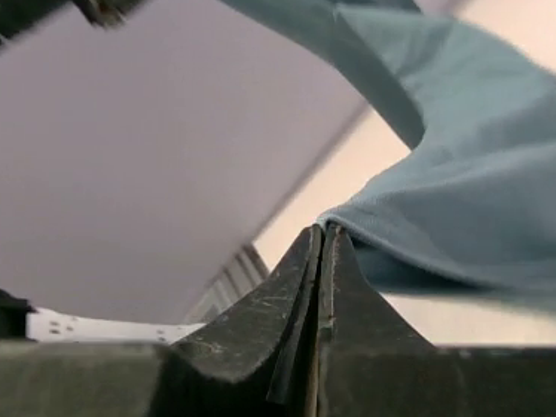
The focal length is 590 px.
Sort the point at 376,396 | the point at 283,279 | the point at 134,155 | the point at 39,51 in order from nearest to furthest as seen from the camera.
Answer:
the point at 376,396, the point at 283,279, the point at 39,51, the point at 134,155

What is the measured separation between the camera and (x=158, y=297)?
0.99 meters

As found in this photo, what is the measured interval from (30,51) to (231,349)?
0.75m

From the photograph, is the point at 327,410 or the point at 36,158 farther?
the point at 36,158

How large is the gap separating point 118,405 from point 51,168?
839mm

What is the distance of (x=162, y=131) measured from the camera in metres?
0.85

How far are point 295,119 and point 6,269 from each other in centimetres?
46.3

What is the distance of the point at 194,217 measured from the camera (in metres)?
0.94

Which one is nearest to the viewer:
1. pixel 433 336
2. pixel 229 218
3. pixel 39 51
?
pixel 433 336

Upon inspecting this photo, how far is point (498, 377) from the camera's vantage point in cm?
3.2

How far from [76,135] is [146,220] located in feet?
0.56

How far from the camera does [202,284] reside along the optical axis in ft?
3.31

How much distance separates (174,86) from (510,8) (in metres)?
0.51

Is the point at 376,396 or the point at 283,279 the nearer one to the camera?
the point at 376,396

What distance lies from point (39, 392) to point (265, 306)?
6.1cm

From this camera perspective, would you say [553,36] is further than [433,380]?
Yes

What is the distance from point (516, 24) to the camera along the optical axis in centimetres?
81.2

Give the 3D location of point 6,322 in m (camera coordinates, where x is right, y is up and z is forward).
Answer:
(-0.247, -0.104, 0.574)

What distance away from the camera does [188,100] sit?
83.8cm

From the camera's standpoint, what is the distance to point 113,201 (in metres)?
0.87

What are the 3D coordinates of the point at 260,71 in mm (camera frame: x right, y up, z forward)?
(-24, 201, 856)

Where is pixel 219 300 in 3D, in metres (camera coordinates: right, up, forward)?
(-0.092, -0.148, 0.977)

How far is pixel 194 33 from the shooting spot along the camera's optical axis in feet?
2.61
